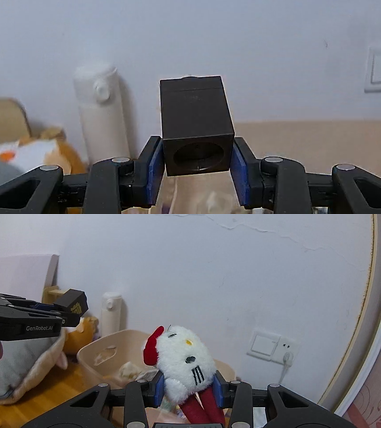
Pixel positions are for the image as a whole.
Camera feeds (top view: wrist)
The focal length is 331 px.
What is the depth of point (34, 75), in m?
0.479
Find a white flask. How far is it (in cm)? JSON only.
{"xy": [101, 108], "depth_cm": 43.5}
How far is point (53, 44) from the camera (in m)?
0.468
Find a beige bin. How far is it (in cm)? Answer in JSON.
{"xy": [366, 135], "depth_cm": 38.8}
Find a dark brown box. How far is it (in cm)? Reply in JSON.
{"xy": [196, 126], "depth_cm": 13.8}
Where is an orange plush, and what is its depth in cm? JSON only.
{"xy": [44, 152], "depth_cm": 36.4}
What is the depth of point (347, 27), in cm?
50.9
